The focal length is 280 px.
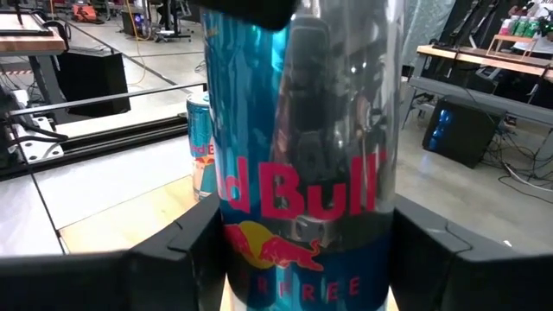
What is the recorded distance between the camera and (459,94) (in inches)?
96.11

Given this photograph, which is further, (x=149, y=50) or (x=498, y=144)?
(x=149, y=50)

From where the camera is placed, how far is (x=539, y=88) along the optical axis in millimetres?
2239

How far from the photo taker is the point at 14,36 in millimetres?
1392

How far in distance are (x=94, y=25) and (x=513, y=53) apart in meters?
6.66

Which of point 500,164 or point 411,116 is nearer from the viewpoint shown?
point 500,164

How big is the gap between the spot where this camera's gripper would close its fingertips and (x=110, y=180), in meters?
0.45

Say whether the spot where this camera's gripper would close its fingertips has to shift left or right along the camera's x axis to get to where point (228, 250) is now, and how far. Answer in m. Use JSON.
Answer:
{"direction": "left", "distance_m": 0.024}

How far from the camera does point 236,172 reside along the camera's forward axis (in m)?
0.07

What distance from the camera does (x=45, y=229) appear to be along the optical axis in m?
0.36

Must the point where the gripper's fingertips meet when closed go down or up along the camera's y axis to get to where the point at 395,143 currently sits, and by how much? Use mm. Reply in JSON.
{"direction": "up", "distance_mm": 22}

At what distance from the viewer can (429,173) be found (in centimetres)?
218.4

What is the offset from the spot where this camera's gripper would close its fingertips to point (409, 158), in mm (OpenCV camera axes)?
(1135, 9, 2274)

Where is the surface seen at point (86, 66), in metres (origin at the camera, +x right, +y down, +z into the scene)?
(-1.609, -0.750, 2.324)

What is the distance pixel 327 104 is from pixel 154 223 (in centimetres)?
32.5

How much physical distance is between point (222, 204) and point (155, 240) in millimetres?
20

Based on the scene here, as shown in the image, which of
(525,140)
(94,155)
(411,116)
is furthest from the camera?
(411,116)

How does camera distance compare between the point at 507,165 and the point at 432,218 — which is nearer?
the point at 432,218

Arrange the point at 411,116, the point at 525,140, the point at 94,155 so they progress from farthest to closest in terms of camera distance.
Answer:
the point at 411,116 > the point at 525,140 > the point at 94,155

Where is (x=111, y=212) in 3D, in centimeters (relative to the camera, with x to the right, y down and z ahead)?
(-20.5, 7.0, 34.0)

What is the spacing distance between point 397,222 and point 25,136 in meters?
0.65

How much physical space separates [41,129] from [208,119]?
0.45m

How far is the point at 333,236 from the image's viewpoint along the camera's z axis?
0.221 ft

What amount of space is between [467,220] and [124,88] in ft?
9.68

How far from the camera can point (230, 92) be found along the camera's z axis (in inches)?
2.60

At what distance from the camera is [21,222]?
14.35 inches

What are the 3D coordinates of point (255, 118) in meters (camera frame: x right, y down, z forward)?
(-0.005, -0.008, 0.064)
